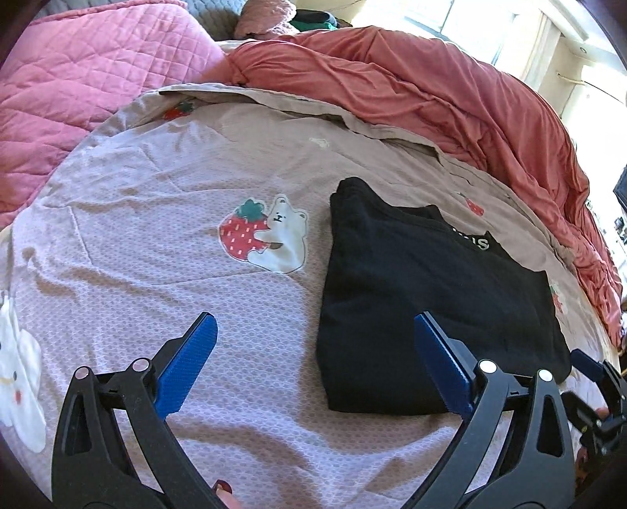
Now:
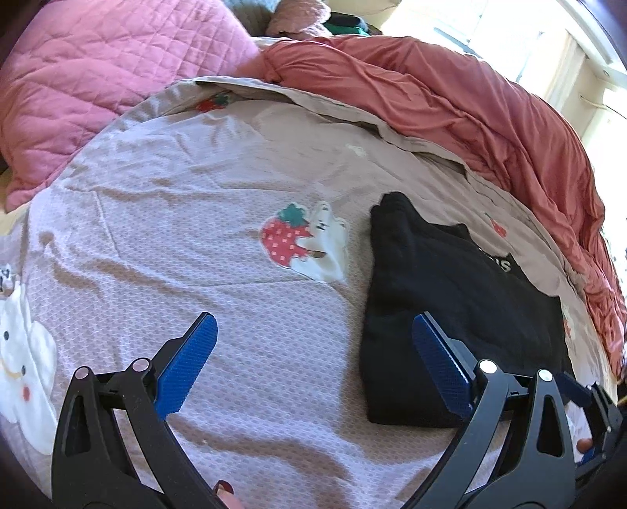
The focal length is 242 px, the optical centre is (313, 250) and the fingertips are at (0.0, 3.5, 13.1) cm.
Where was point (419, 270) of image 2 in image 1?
[379, 253]
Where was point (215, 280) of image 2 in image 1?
[176, 278]
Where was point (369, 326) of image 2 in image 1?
[327, 312]
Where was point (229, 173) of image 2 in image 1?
[191, 177]
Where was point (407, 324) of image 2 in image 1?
[367, 309]
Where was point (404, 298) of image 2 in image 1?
[364, 283]
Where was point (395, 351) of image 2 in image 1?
[353, 336]
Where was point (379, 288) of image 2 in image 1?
[336, 274]
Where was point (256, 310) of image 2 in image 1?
[214, 303]
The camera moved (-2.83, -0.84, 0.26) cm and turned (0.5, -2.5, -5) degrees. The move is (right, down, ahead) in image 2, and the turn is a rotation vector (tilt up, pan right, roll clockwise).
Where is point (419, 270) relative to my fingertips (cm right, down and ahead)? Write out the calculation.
In image 1: (379, 253)
Lens distortion: too large to triangulate
Depth ≈ 20.2 cm
Right of the camera ≈ 9.5 cm
Down from the camera ≈ 1.8 cm
Offset = (right, down, depth) - fingertips = (9.5, 1.8, 20.2) - (0.0, 3.5, 13.1) = (9.5, -1.7, 7.1) cm
Between the fingers? no
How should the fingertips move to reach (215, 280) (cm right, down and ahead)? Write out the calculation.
In image 1: (176, 278)
Lens distortion: too large to triangulate
Depth ≈ 16.7 cm
Right of the camera ≈ -7.2 cm
Down from the camera ≈ 2.3 cm
Offset = (right, down, depth) - fingertips = (-7.2, 2.3, 16.7) - (0.0, 3.5, 13.1) = (-7.2, -1.2, 3.6) cm
Between the fingers? no
